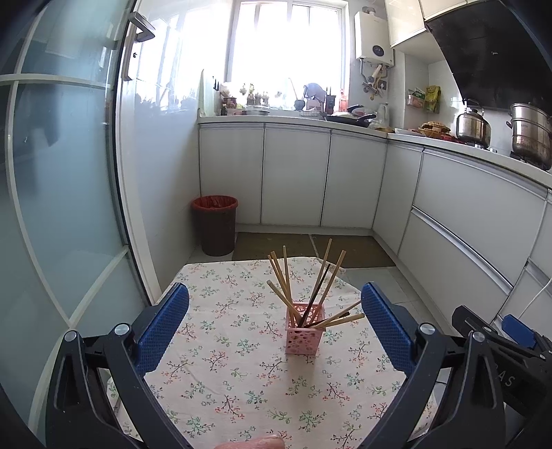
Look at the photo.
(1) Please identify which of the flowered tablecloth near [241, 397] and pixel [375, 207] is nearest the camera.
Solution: flowered tablecloth near [241, 397]
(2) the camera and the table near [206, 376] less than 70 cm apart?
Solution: Yes.
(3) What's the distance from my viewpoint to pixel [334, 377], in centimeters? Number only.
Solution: 33.9
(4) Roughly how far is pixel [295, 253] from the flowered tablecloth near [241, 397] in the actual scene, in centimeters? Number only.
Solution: 99.2
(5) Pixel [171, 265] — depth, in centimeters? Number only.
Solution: 88.7
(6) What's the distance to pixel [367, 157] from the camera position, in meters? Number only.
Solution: 1.222
